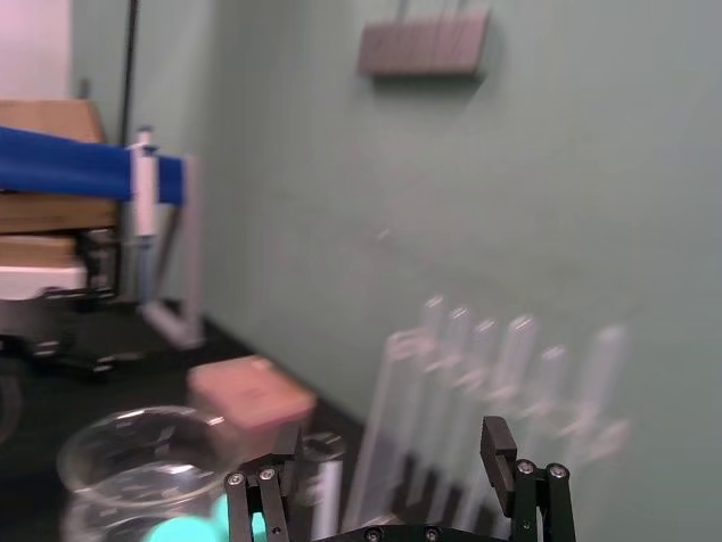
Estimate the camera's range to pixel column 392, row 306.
Approx. 87.0 cm
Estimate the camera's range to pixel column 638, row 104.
Approx. 58.2 cm
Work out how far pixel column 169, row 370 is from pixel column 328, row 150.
Approx. 58.8 cm
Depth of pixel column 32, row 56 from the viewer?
Approx. 213.8 cm
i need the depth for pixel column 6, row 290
Approx. 146.9 cm
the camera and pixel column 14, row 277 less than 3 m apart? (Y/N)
Y
